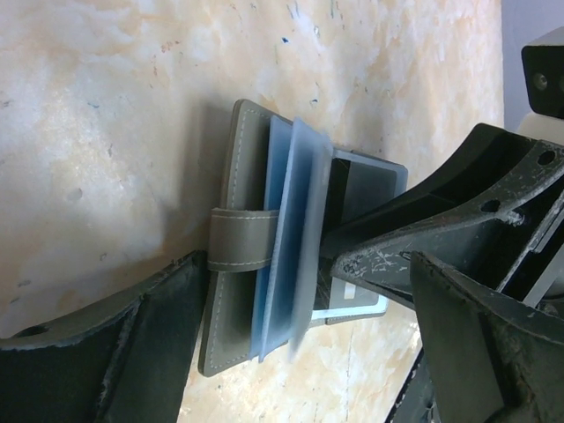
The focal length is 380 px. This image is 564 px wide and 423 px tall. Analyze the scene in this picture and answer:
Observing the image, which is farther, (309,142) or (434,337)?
(309,142)

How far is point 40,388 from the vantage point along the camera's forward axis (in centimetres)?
6.0

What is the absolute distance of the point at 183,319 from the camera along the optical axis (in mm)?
123

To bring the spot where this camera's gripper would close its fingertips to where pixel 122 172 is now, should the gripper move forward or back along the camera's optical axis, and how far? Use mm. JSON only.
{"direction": "back", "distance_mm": 20}

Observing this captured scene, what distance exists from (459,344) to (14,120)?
5.24 inches

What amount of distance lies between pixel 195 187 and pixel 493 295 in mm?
109

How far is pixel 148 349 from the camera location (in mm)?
97

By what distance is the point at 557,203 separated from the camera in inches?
6.38

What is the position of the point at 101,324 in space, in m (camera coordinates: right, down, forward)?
(-0.037, 0.023, 0.081)

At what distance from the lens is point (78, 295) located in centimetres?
12.3

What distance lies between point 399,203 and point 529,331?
13.9 centimetres

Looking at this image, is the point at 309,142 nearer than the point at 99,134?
No

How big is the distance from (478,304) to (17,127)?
0.128m

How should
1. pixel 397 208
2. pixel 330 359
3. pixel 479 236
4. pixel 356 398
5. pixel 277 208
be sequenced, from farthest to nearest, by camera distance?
pixel 356 398, pixel 330 359, pixel 397 208, pixel 479 236, pixel 277 208

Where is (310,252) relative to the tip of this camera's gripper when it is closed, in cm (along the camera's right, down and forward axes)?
(0.4, 0.0, 3.1)

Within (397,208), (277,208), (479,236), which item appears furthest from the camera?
(397,208)

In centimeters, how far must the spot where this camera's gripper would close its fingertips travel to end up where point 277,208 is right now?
2.4

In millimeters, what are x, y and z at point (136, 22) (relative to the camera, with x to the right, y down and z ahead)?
(-47, -62, 127)

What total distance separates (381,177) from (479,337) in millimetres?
153

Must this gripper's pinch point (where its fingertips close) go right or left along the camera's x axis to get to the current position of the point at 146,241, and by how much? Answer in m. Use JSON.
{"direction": "left", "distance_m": 0.058}

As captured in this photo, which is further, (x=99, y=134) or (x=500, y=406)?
(x=99, y=134)

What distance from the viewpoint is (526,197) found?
16.1 cm

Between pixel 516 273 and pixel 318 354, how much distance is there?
4.68 inches

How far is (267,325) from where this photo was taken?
0.511 ft

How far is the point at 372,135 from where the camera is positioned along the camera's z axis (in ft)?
0.808

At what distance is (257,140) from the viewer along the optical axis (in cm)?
15.0

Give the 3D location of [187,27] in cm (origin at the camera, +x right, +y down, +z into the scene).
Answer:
(-3.4, -6.7, 14.0)
